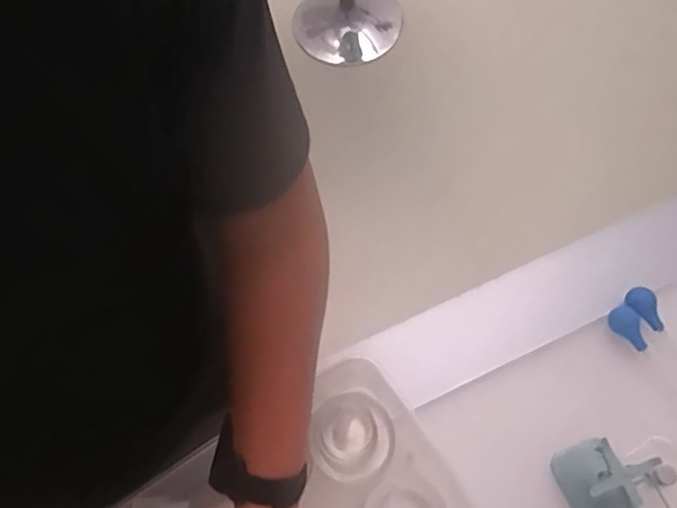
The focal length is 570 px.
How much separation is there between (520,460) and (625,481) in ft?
0.422

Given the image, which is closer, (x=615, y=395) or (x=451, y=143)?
(x=615, y=395)

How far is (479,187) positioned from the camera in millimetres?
2288

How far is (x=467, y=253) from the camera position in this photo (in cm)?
238.5

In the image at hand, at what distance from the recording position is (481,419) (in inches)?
26.16

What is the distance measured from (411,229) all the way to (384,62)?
714 mm

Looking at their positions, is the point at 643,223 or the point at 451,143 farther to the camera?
the point at 451,143

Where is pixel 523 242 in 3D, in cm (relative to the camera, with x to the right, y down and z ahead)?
(73.9, -4.5, 227.7)

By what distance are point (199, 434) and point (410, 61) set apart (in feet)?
5.907

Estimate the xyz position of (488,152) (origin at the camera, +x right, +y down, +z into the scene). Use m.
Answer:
(0.581, -0.391, 2.202)

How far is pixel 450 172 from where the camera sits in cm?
231.0

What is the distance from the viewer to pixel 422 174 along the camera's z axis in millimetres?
2345

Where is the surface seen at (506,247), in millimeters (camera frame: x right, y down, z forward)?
(696, -26, 2354)

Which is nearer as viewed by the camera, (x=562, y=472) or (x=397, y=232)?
(x=562, y=472)

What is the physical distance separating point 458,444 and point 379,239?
186.0 centimetres

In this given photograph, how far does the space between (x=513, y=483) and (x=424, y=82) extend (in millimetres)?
1742

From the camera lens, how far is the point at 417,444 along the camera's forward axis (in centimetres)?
65.2

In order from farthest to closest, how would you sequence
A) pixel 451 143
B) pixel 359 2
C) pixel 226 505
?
pixel 451 143
pixel 359 2
pixel 226 505

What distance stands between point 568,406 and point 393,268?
179.5 centimetres

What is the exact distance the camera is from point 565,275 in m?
0.735

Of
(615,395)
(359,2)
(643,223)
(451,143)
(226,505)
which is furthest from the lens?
(451,143)

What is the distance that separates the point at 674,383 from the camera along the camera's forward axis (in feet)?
2.116

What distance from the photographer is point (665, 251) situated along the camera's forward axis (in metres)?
0.741
